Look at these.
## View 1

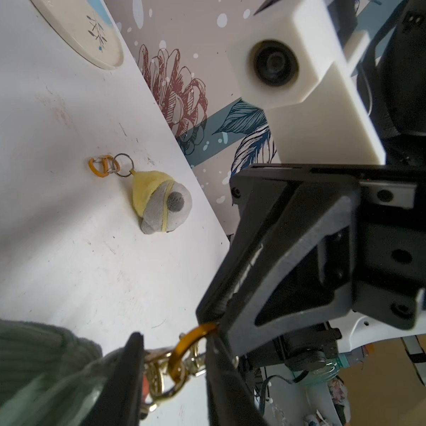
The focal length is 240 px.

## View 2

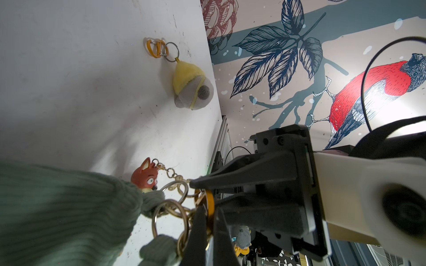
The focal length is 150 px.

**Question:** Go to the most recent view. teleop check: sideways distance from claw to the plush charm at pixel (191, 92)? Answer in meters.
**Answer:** left: 0.031

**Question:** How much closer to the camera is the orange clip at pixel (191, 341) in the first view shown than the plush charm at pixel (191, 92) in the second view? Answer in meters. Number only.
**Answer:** 0.142

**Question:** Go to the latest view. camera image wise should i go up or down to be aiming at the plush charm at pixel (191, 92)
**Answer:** up

